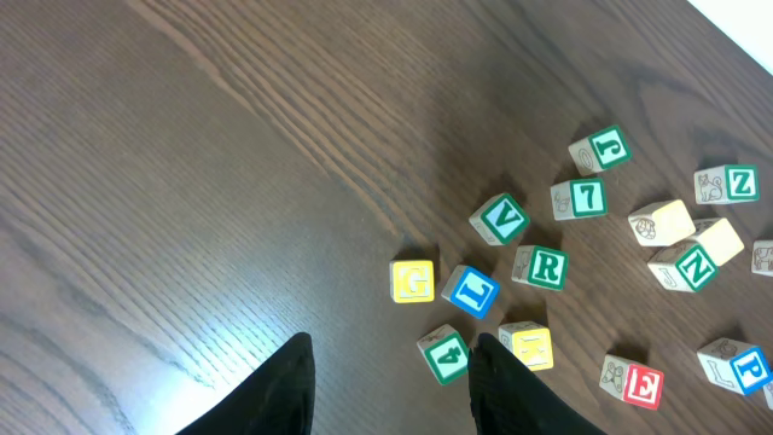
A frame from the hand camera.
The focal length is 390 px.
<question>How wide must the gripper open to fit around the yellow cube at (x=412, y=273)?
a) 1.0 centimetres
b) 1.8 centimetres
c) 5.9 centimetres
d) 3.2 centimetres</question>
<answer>d)</answer>
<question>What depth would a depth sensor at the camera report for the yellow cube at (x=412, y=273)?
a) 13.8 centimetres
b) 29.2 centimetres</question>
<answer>b)</answer>
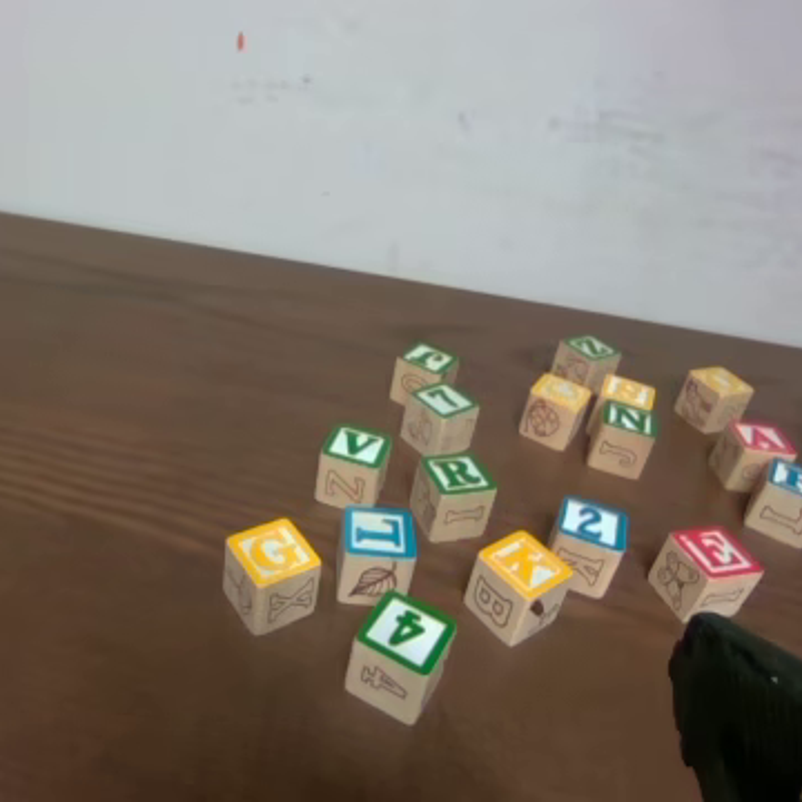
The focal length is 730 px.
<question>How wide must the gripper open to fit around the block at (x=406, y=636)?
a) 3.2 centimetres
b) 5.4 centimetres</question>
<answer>a)</answer>
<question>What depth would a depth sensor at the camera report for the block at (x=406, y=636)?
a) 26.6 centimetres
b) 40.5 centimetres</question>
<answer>a)</answer>
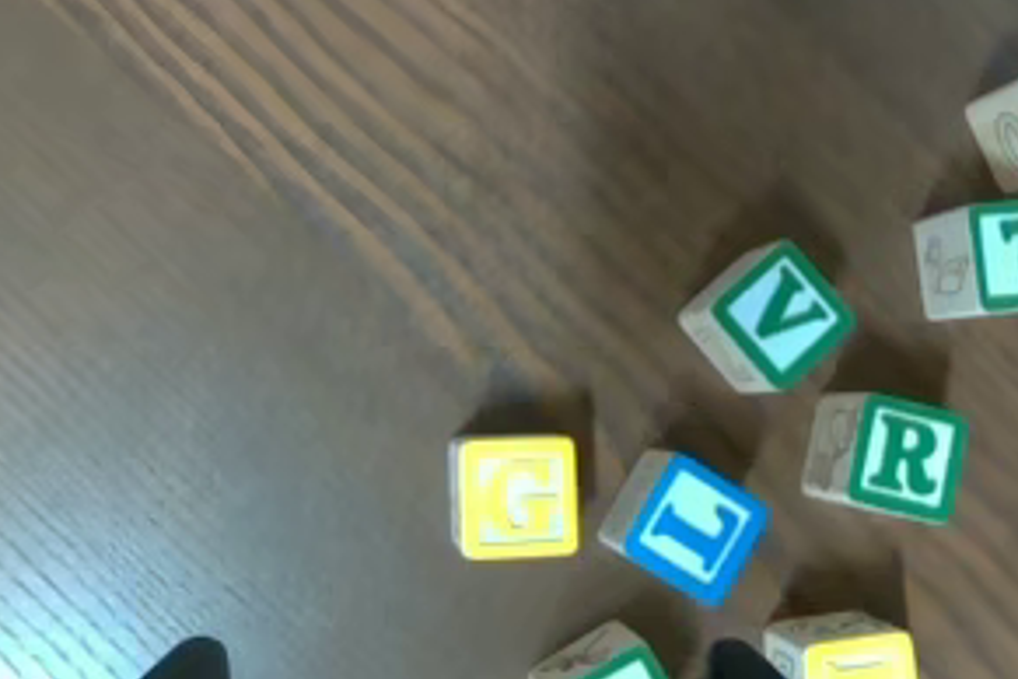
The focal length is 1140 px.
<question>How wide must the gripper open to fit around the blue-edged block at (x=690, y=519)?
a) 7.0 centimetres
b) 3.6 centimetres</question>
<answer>b)</answer>
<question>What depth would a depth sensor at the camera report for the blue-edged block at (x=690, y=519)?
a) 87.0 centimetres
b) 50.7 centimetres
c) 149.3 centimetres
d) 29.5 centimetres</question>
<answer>d)</answer>
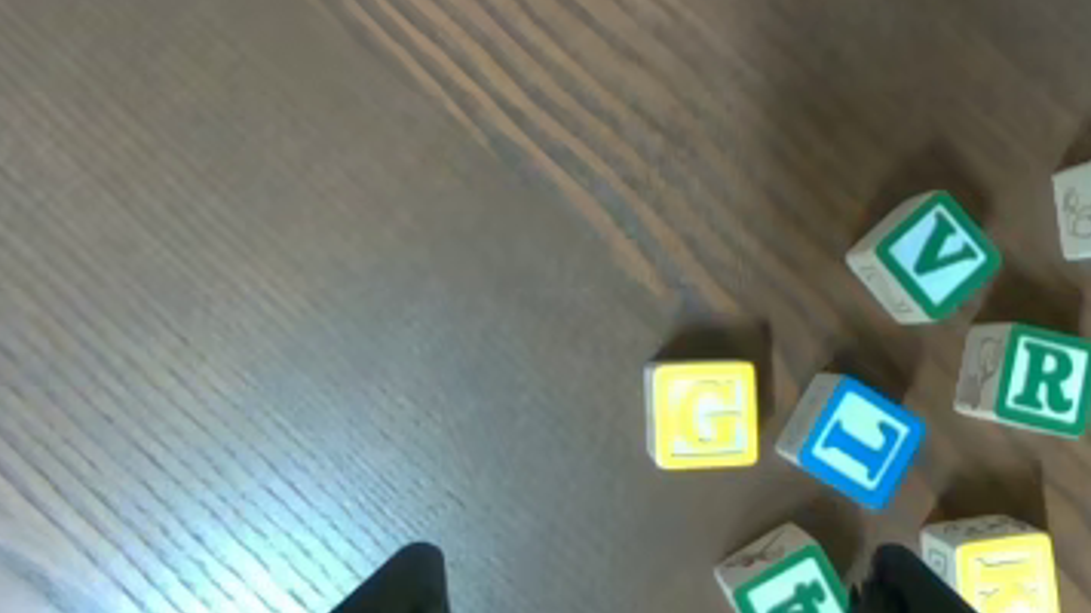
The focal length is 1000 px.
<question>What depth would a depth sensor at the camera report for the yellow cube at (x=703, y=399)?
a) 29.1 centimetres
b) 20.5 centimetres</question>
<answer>a)</answer>
